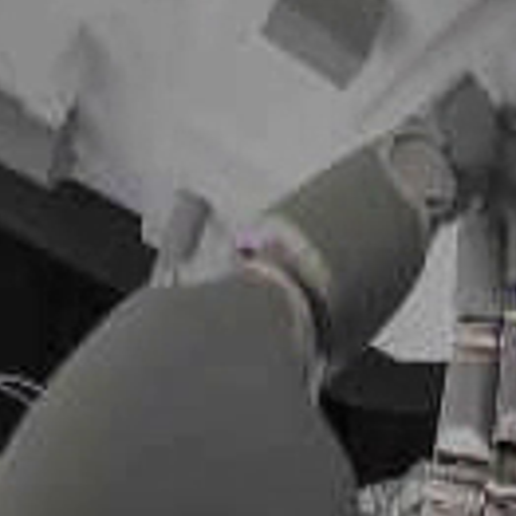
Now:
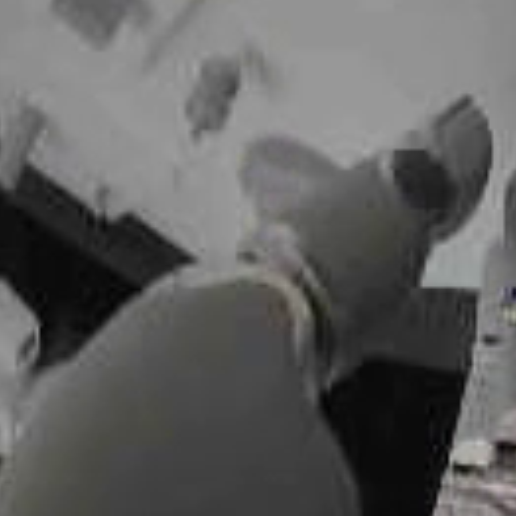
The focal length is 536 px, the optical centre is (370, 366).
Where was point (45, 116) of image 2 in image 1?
[213, 207]
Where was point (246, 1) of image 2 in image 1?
out of view
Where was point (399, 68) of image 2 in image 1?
out of view
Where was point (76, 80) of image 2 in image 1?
[259, 156]
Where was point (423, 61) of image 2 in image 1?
out of view
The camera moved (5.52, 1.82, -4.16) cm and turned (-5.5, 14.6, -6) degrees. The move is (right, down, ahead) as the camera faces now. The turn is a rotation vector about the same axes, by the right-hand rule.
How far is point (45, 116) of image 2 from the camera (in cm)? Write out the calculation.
Match in image 1: (213, 207)
Lens distortion: too large to triangulate
Depth ≈ 24.9 cm
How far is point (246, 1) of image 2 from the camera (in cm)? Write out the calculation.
Match in image 1: out of view, so can't triangulate
Depth ≈ 13.9 cm
